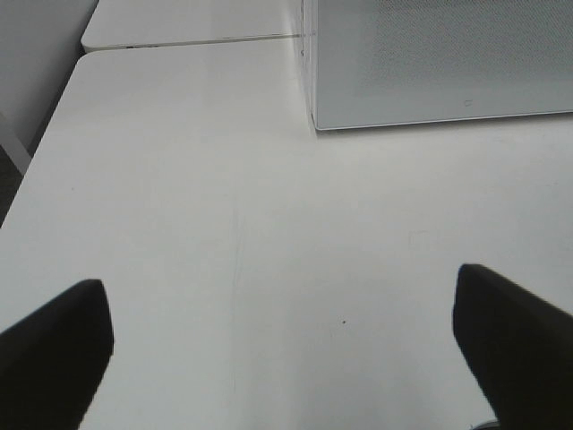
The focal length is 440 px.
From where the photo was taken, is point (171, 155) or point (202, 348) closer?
point (202, 348)

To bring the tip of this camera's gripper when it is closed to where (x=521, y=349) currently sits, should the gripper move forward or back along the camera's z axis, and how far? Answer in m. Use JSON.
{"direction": "back", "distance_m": 0.028}

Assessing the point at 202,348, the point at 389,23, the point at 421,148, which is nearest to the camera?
the point at 202,348

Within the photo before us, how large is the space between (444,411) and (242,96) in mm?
448

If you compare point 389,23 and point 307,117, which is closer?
point 389,23

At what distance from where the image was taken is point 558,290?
0.400 meters

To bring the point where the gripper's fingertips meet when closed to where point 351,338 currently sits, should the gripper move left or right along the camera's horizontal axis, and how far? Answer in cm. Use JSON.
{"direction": "right", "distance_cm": 5.7}

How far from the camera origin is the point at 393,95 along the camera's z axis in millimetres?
508

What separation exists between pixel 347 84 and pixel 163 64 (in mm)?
329

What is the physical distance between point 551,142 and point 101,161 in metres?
0.538

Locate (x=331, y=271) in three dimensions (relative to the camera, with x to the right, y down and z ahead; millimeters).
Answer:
(45, 73, 424)

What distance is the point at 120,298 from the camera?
0.419 metres

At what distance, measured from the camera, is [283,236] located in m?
0.455

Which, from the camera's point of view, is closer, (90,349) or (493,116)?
(90,349)

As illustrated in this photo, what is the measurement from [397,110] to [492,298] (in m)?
0.449

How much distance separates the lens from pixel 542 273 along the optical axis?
0.411 meters

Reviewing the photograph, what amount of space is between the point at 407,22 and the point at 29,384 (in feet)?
1.463

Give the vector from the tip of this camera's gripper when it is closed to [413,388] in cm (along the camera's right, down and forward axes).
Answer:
(10.1, 12.0, 23.1)

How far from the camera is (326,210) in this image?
18.66 inches

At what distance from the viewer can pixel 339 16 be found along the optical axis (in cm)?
42.6

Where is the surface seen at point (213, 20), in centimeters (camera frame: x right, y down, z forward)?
(-12.2, -30.0, 76.2)

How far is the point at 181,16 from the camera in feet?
2.540

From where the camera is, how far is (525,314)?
91 mm

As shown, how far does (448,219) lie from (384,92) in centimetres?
15.9

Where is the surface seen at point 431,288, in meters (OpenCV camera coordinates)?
(0.135, 0.085, 0.408)

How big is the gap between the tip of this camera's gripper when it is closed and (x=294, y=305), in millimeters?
291

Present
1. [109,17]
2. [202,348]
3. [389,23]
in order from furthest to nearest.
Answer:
[109,17]
[389,23]
[202,348]
